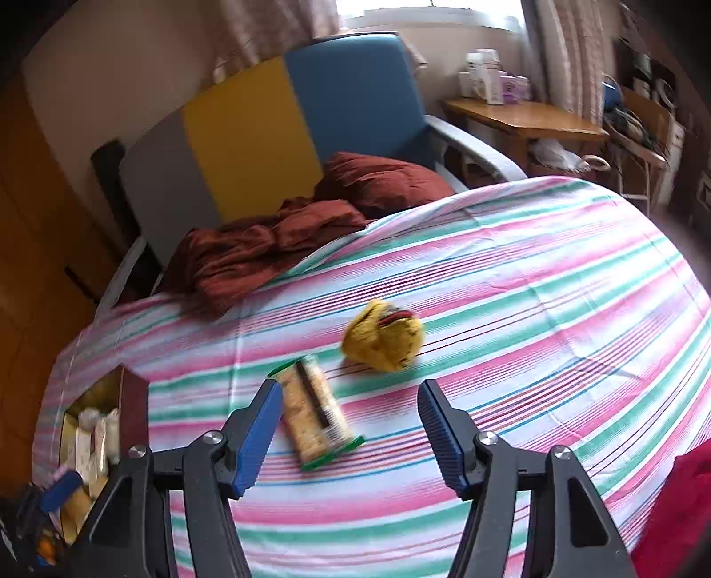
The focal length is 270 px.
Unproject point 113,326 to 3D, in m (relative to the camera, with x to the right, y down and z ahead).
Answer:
(-0.555, 0.035, 0.467)

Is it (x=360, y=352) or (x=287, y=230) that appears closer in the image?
(x=360, y=352)

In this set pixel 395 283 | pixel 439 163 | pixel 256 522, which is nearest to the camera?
pixel 256 522

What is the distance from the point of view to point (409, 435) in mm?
214

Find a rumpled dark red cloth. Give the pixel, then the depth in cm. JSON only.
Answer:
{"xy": [284, 236], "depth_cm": 36.0}

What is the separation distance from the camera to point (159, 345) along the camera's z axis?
36.4 cm

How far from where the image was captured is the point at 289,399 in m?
0.244

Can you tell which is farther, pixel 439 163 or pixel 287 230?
pixel 439 163

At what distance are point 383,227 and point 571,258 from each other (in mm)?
271

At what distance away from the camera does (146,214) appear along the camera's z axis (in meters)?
0.791

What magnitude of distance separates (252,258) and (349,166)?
0.324 metres

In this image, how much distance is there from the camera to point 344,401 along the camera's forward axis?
0.815ft

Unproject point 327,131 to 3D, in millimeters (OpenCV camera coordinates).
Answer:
(-66, -546, 703)

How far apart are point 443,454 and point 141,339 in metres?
0.516

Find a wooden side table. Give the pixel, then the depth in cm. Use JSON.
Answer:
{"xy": [515, 118], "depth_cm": 58.2}

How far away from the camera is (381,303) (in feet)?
0.855

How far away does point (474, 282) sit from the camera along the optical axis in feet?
0.959

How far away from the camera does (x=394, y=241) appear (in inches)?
14.35

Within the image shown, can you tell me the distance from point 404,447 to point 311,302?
20.2cm
